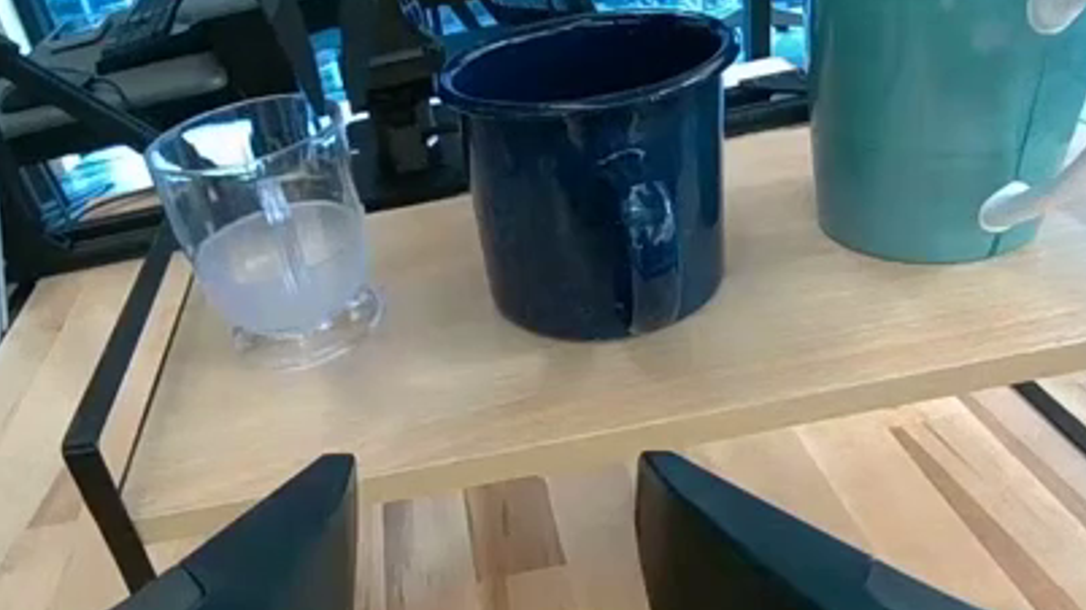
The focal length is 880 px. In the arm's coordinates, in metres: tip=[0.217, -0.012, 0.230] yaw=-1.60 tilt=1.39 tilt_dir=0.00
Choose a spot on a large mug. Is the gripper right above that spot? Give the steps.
Large mug: at (949, 52)
Going straight down, the gripper lands: below the picture
Gap right in the picture: about 0.152 m
Gap up in the picture: about 0.190 m
Picture right, in the arm's axes = (cos(yaw), sin(yaw)) = (cos(-1.60), sin(-1.60)) = (-0.029, -1.000)
Picture up, in the arm's axes = (-sin(yaw), cos(yaw)) = (1.000, -0.029)
Move = gap right * picture right + gap up * picture up = 0.152 * (-0.029, -1.000) + 0.190 * (1.000, -0.029) = (0.186, -0.158) m
Target = tip + move = (0.217, -0.012) + (0.186, -0.158) = (0.403, -0.170) m
Distance to move = sqrt(0.186^2 + (-0.158)^2) = 0.244 m
Lined up (within 0.02 m)? 0.244 >= 0.02, so no
